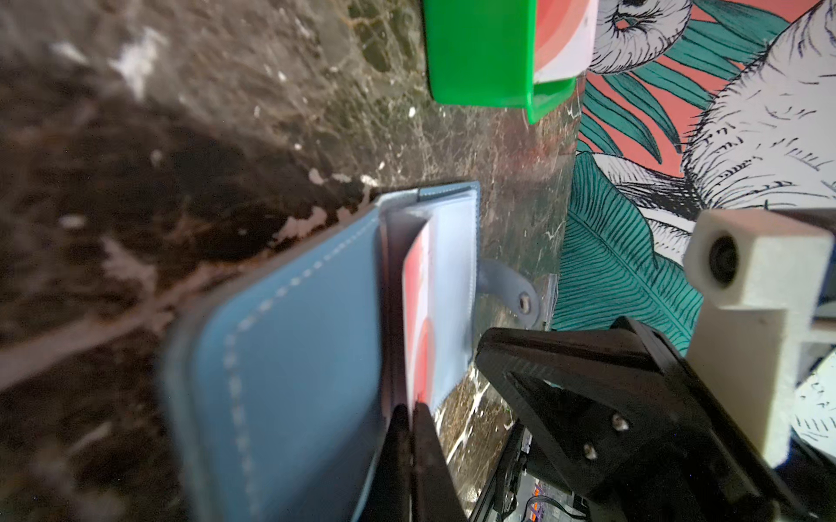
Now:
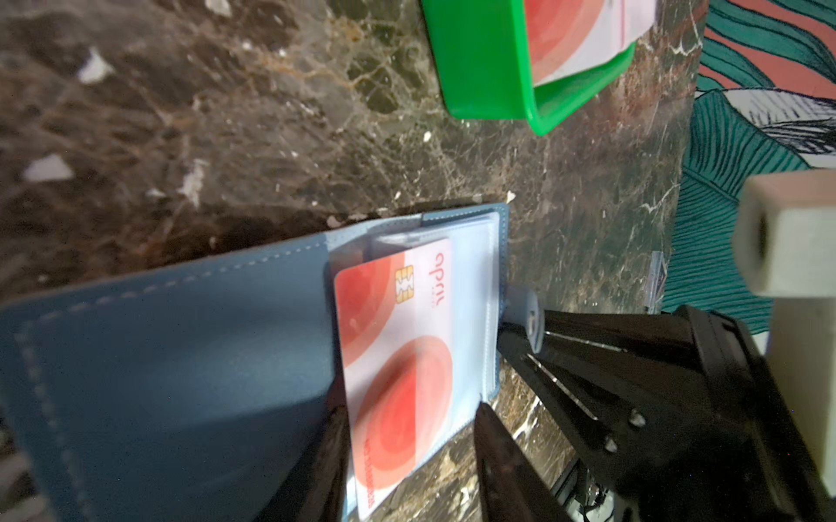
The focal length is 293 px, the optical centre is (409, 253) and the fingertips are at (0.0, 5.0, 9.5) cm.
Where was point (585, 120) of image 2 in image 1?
[520, 146]
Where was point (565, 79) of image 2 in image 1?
[541, 84]
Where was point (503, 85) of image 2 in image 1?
[501, 70]
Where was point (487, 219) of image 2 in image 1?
[467, 197]
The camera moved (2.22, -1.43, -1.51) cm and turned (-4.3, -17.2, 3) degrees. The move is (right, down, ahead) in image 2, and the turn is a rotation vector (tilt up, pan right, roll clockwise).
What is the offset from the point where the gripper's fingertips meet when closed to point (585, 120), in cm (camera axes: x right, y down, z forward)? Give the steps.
In image 1: (520, 146)
Lens distortion: small
With the camera's turn undone = (520, 146) rotated by (4.3, 17.2, -3) degrees = (636, 88)
Shift in x = 636 − 585 = 51 px
Pixels from centre = 636 − 409 = 227 px
Depth = (focal length × move right − pixels from centre × move ahead) / shift = (293 × 2.22 − 227 × (-1.51)) / 51 = (650.46 − (-342.77)) / 51 = 993.23 / 51 = 19.5 cm
Right of the camera ≈ 11.8 cm
Down from the camera ≈ -8.3 cm
From the fingertips = (right, down, depth) − fingertips = (11.8, -8.3, 19.5) − (0.0, 5.0, 9.5) = (11.8, -13.3, 10.0) cm
Between the fingers? no
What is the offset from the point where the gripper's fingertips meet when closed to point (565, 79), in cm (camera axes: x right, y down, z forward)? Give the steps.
In image 1: (541, 84)
Lens distortion: small
With the camera's turn undone = (541, 84) rotated by (4.3, 17.2, -3) degrees = (667, 0)
Shift in x = 667 − 565 = 102 px
Pixels from centre = 667 − 409 = 258 px
Depth = (focal length × move right − pixels from centre × move ahead) / shift = (293 × 2.22 − 258 × (-1.51)) / 102 = (650.46 − (-389.58)) / 102 = 1040.04 / 102 = 10.2 cm
Right of the camera ≈ 5.4 cm
Down from the camera ≈ -5.7 cm
From the fingertips = (right, down, depth) − fingertips = (5.4, -5.7, 10.2) − (0.0, 5.0, 9.5) = (5.4, -10.7, 0.7) cm
Between the fingers? no
